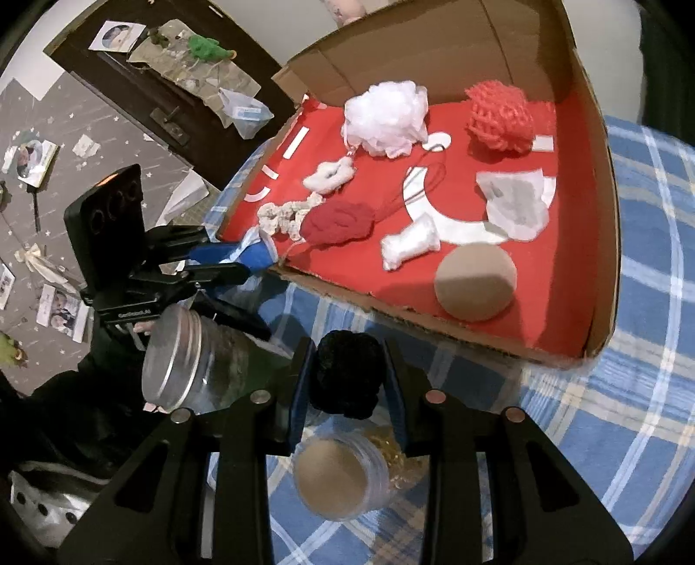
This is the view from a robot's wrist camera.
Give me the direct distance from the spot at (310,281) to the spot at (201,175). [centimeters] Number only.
126.5
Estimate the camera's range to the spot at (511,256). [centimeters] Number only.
15.0
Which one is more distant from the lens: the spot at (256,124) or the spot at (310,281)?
spot at (256,124)
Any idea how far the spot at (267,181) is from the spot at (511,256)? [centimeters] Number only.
30.1
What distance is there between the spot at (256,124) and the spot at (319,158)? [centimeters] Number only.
108.7
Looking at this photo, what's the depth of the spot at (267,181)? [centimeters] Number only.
33.1
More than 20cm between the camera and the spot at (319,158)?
Yes.
